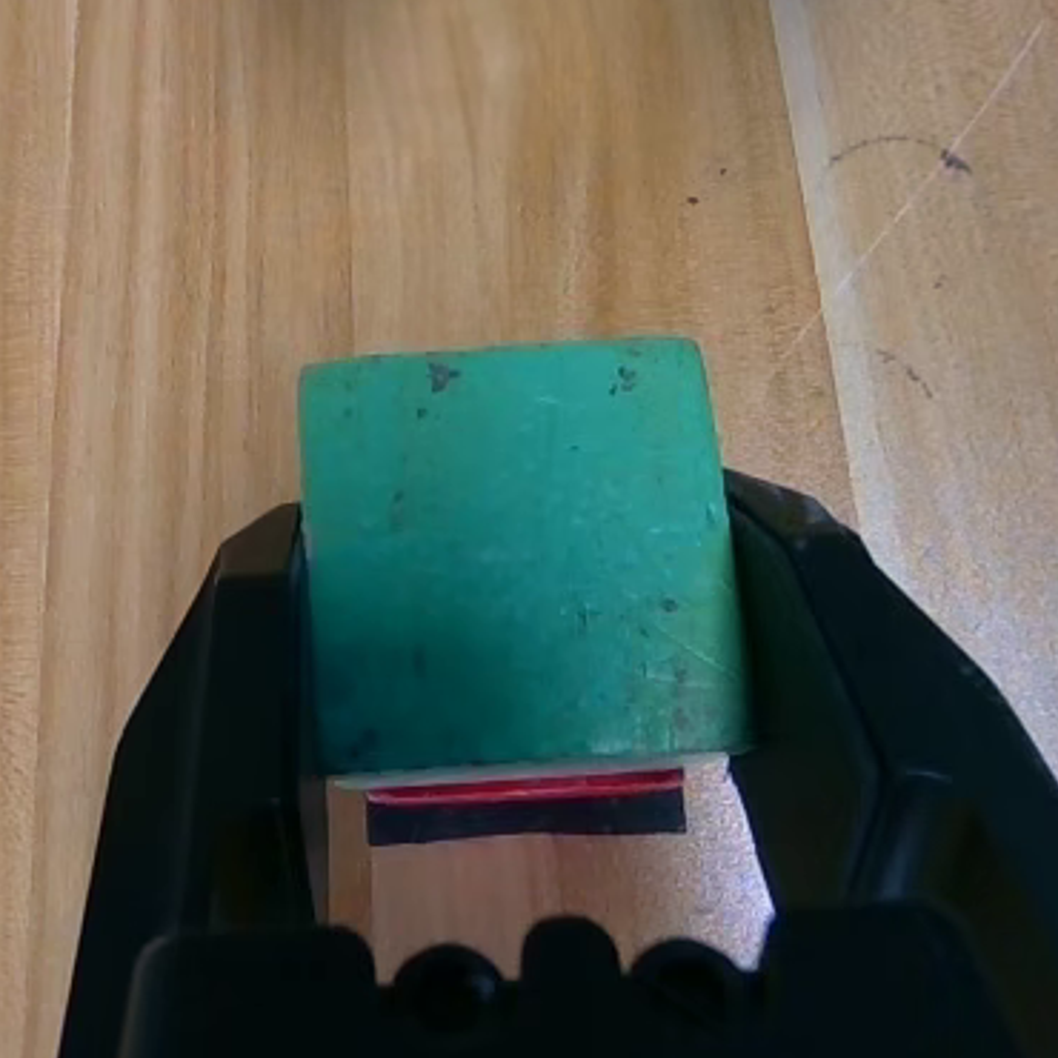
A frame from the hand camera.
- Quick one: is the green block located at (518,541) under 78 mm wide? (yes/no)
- Yes.
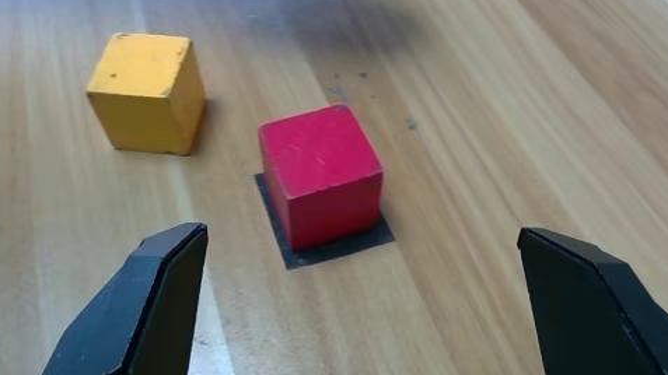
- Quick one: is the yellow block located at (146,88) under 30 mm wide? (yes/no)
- No.
